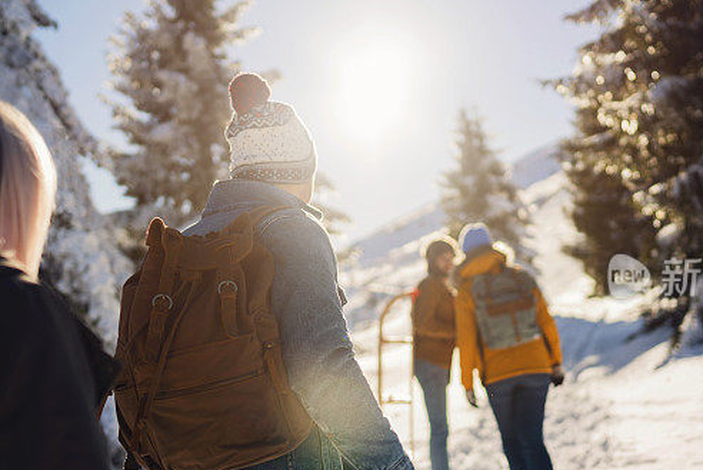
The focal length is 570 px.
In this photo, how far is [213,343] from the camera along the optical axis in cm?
167

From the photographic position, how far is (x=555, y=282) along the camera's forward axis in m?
54.5

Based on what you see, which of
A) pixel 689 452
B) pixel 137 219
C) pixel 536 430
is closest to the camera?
pixel 536 430

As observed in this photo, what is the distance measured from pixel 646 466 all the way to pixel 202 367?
592cm

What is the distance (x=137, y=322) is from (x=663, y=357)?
12280mm

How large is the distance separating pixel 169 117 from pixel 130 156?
4.34 feet

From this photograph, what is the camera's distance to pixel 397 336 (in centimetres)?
2987

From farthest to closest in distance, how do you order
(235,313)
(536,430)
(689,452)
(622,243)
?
(622,243) > (689,452) > (536,430) > (235,313)

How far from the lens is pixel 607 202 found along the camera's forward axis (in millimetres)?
21319

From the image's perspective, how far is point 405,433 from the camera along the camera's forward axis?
9053 millimetres

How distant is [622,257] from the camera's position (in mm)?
21215

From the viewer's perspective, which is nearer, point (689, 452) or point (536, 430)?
point (536, 430)

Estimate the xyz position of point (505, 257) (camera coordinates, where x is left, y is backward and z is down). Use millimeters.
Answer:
(-1357, -5069, 212)

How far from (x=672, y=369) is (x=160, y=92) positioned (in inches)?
469

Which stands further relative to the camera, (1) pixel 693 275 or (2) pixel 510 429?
(1) pixel 693 275

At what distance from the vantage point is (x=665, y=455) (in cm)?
616

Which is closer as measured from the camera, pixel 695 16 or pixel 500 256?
pixel 500 256

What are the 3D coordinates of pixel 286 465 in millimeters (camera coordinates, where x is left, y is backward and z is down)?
(201, -1730, 713)

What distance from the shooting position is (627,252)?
69.5ft

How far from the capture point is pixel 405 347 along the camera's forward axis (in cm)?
2197

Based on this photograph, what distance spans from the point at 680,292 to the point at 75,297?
1216 centimetres

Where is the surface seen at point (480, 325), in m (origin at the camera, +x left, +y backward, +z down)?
(-1.11, -4.87, 0.78)

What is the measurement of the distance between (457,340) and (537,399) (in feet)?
2.85
